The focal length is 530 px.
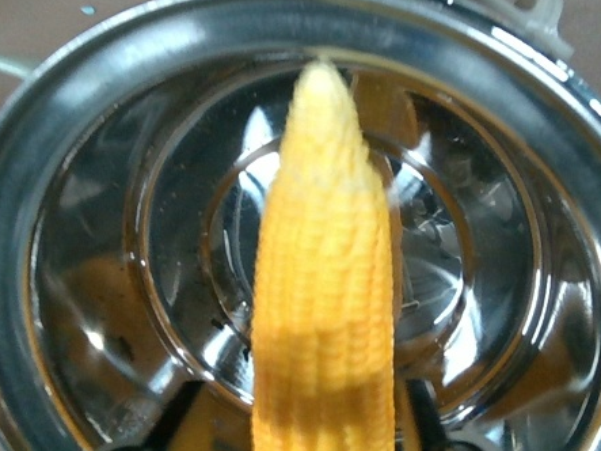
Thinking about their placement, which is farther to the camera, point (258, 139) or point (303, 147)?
point (258, 139)

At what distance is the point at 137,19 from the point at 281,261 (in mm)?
77

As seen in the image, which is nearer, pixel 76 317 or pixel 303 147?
pixel 303 147

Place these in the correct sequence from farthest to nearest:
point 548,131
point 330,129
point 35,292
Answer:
point 35,292
point 330,129
point 548,131

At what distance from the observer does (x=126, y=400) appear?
22.5 cm

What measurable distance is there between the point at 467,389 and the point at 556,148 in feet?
0.405

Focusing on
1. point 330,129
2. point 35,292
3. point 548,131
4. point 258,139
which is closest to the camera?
point 548,131

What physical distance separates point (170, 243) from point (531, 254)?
152mm

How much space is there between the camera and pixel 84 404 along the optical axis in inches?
8.28

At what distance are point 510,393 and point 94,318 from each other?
0.553 feet

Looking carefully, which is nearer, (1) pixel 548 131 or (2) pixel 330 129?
(1) pixel 548 131

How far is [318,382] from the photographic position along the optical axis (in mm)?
164

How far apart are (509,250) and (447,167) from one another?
0.041m

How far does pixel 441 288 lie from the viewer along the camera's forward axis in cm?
22.6

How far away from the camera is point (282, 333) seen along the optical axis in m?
0.164

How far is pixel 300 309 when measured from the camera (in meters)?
0.160

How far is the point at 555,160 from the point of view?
0.135 m

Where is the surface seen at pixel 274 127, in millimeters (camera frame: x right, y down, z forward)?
(-10, -39, 209)

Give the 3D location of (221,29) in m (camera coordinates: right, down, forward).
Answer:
(-0.020, -0.051, 0.136)

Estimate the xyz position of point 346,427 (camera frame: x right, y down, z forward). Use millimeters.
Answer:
(15, 64, 168)

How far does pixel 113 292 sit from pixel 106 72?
0.108 meters

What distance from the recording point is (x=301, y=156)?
0.509ft

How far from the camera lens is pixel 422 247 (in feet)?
0.731
